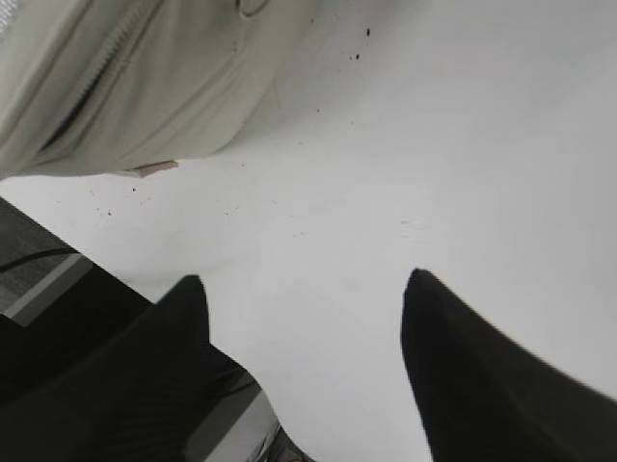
> Let me know how far beyond the bag at column 126, row 87 the spot at column 346, row 174 sits along the viewing direction.
~0.097 m
> Compare the spot at column 327, row 15 with the spot at column 94, row 106: which one is closer to the camera?
the spot at column 94, row 106
> Which has the lower depth value, the spot at column 476, row 43 or the spot at column 358, row 284?
the spot at column 476, row 43
> Give the range difference of the spot at column 337, row 94 relative to the spot at column 161, row 120.
~0.055 m
> Length of the straight line joining the bag at column 126, row 87 and the spot at column 161, row 120?
~0.035 m
